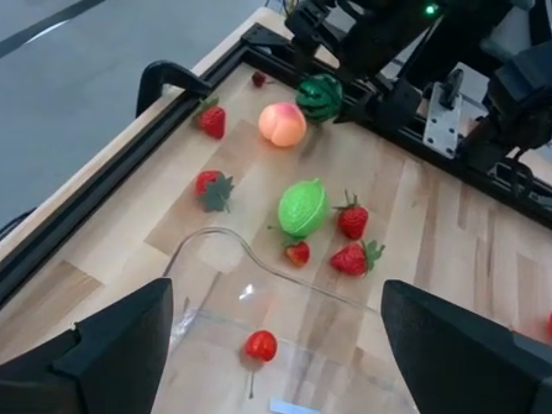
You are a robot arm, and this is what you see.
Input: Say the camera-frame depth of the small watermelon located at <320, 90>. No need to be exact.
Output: 0.48 meters
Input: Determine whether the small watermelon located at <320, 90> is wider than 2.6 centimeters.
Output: Yes
